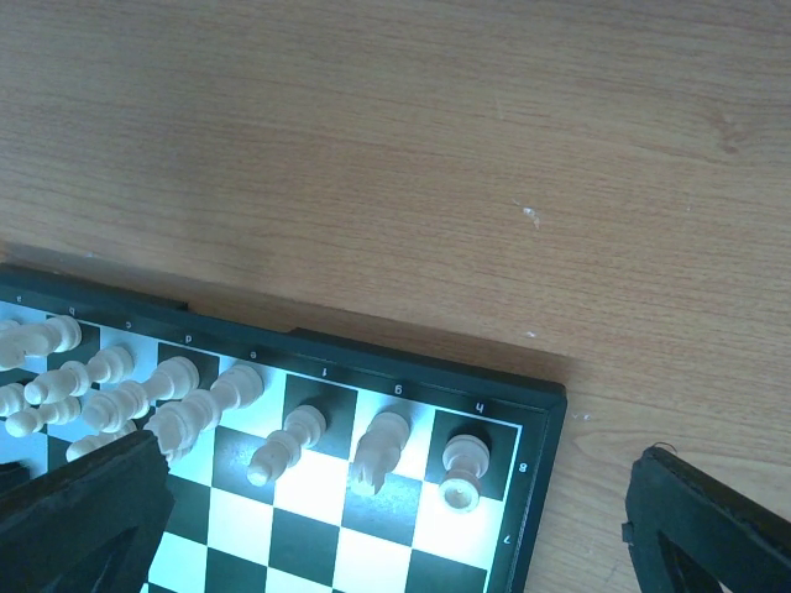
1. need to line the fingers up with the pawn seen at [305, 425], which way, left or right? Reply in plain English.
Pretty sure it's left.
2. What's the range from the camera to the pawn seen at [305, 425]? Reply in plain English.
18.9 cm.
